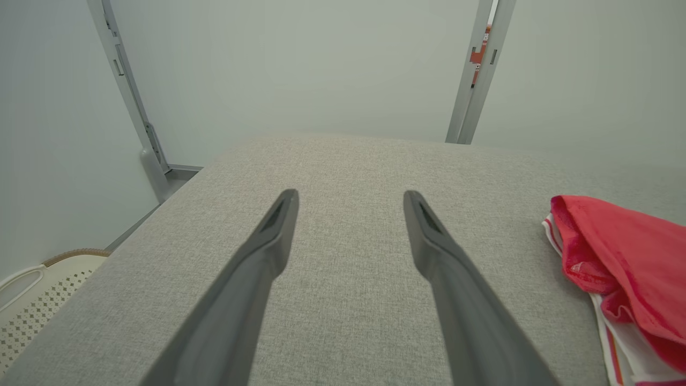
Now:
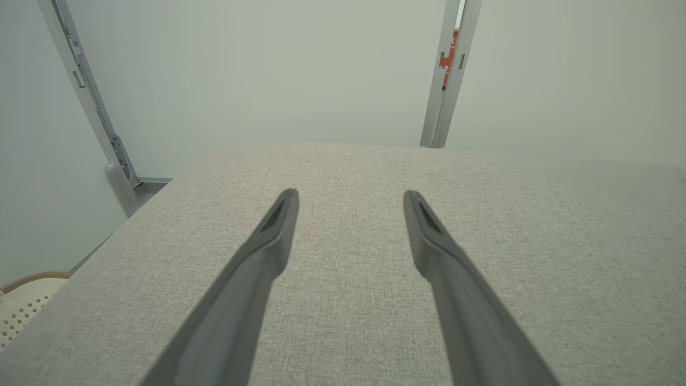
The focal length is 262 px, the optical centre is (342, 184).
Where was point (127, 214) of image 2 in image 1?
[159, 200]
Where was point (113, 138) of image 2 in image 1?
[147, 126]
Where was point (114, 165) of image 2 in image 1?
[148, 151]
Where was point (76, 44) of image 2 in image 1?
[115, 34]
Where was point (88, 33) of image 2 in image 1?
[126, 24]
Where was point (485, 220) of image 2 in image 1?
[519, 216]
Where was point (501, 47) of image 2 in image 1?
[536, 44]
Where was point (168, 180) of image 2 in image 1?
[199, 168]
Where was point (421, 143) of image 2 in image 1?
[447, 139]
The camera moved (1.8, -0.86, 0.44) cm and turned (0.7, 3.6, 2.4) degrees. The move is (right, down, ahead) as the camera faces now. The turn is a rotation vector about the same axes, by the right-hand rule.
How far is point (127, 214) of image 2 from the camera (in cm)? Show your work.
In image 1: (159, 200)
Lens distortion: small
Corrected for the turn = (159, 200) rotated by (-0.7, -3.6, -2.4) degrees = (134, 212)
Disparity in x = 134 - 127 = 7 px, too small to triangulate
Estimated depth: about 69.6 cm
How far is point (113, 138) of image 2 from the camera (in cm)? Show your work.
In image 1: (147, 126)
Lens distortion: too large to triangulate
Estimated depth: about 82.7 cm
